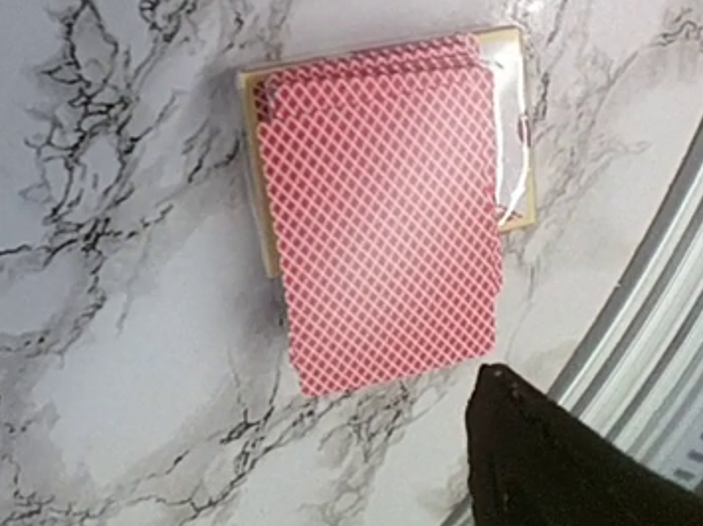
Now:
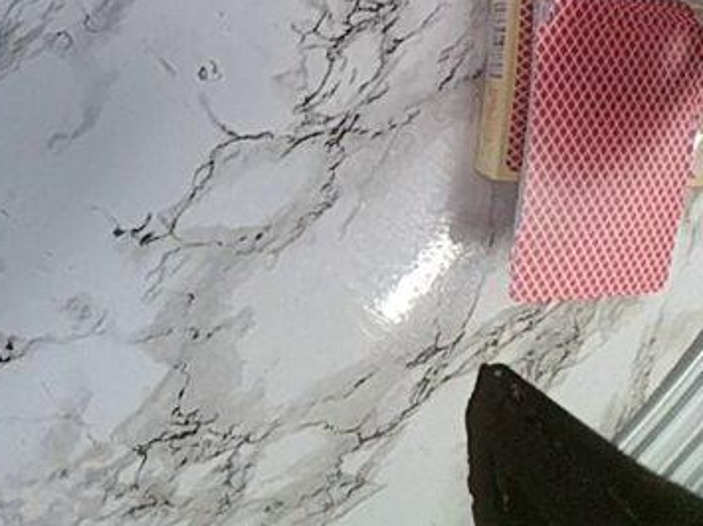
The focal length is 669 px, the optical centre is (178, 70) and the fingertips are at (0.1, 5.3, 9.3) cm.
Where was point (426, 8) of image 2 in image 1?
[160, 101]
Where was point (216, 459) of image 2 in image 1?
out of view
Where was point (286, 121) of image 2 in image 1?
[39, 233]
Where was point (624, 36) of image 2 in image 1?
[374, 108]
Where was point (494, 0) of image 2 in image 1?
[236, 81]
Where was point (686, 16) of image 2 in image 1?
[458, 62]
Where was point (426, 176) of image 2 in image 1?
[193, 267]
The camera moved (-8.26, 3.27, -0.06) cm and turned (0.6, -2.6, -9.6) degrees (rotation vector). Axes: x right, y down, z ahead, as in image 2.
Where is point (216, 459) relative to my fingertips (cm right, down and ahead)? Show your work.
Same point in image 1: out of view, so can't triangulate
Estimated depth ≈ 23.1 cm
Right of the camera ≈ 1.5 cm
Down from the camera ≈ 15.2 cm
Offset = (right, down, depth) - fingertips = (1.5, 15.2, 23.1) - (0.1, 5.3, 9.3) = (1.4, 9.9, 13.8) cm
Between the fingers? no
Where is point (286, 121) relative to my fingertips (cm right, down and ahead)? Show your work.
Same point in image 1: (39, 233)
Lens distortion: small
Without the rotation = (39, 233) rotated by (-0.6, 2.6, 9.6) degrees = (44, 216)
Disparity in x = 44 - 286 = -242 px
Pixels from centre = 44 - 178 = -134 px
Depth = (focal length × move right - pixels from centre × move ahead) / disparity = (669 × (-8.26) - (-134) × (-0.06)) / (-242) = (-5525.94 - 8.04) / (-242) = -5533.98 / (-242) = 22.9 cm
Right of the camera = (x - centre x) × depth / focal length = (286 - 178) × 22.9 / 669 = 3.7 cm
Down from the camera = (y - centre y) × depth / focal length = (121 - 70) × 22.9 / 669 = 1.7 cm
Offset = (right, down, depth) - fingertips = (3.7, 1.7, 22.9) - (0.1, 5.3, 9.3) = (3.6, -3.6, 13.6) cm
Between the fingers? no
